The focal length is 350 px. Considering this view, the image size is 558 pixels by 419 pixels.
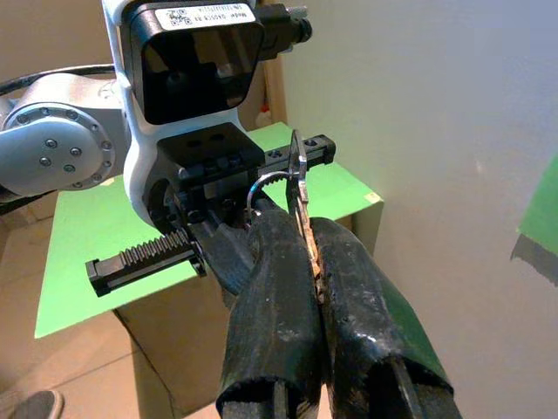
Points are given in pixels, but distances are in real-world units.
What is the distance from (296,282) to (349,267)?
11 millimetres

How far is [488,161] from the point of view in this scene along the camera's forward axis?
0.42m

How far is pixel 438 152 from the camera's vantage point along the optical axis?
0.50m

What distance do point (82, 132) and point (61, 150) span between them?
0.02 meters

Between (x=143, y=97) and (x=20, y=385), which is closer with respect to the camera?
(x=143, y=97)

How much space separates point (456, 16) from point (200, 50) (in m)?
0.40

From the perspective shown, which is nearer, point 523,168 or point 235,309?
point 235,309

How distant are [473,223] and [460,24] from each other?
0.25m

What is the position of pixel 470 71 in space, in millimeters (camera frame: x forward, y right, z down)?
(406, 224, -154)

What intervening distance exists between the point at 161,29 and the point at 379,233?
674mm

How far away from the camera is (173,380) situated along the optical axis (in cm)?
79.8

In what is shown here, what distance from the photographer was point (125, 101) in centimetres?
14.1

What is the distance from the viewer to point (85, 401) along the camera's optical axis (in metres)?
0.96

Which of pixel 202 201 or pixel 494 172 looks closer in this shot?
pixel 202 201

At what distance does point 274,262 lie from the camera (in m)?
0.07

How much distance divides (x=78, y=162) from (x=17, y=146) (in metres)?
0.03

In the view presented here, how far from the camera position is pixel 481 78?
39.6cm

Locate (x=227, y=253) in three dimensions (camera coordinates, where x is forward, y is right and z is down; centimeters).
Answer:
(12.7, -1.8, 1.7)

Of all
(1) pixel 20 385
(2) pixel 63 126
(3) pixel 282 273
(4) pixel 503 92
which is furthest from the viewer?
(1) pixel 20 385

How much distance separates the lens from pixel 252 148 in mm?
153

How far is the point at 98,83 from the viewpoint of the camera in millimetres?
213

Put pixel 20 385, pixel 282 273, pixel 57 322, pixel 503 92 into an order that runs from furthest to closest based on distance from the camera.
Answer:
pixel 20 385
pixel 57 322
pixel 503 92
pixel 282 273

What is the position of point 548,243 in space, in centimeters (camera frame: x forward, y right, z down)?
(37.2, 28.9, 4.1)
